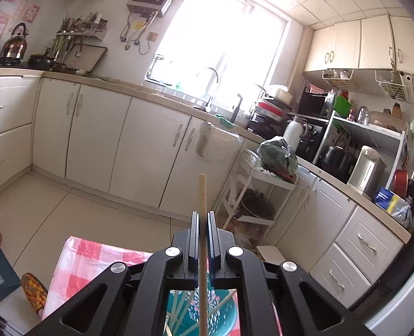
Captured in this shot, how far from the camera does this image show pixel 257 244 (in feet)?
3.653

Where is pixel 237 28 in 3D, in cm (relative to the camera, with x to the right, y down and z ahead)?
(32.4, -139.7, 132.9)

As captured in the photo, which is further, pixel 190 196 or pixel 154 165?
pixel 190 196

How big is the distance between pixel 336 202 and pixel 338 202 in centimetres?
1.7

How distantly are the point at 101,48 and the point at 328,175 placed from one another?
197.8 cm

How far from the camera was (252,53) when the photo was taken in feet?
4.771

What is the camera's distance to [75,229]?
739 millimetres

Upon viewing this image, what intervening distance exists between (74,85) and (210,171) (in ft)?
3.464

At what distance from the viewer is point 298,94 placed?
122.4cm

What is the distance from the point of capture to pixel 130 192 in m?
1.092

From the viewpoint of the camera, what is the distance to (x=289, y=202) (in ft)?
3.419

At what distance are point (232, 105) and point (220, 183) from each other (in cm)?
82.7

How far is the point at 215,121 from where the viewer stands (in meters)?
1.023

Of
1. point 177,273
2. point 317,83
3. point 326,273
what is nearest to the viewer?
point 177,273

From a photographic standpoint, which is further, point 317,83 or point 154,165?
point 317,83

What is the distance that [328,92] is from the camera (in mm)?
1167

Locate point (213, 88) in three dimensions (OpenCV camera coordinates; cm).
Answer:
(6.5, -73.2, 149.9)
